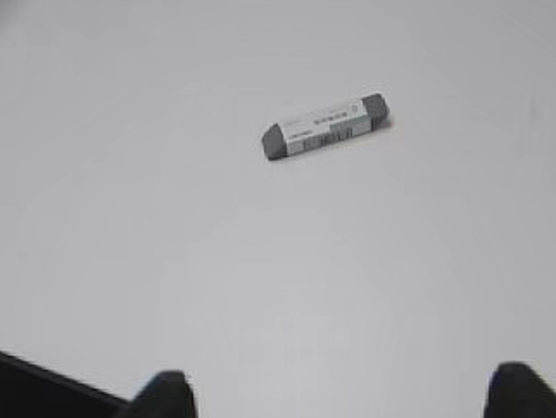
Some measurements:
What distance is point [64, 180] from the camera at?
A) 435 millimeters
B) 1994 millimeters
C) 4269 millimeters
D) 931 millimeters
A)
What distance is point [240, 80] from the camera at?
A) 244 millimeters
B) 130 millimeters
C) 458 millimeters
C)
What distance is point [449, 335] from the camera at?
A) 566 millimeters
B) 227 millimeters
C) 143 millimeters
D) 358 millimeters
D)
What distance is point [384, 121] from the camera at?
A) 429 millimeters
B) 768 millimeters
A)
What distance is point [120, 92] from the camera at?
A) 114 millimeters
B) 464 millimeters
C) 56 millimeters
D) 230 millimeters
B)
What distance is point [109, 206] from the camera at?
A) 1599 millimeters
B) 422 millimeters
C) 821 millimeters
B)
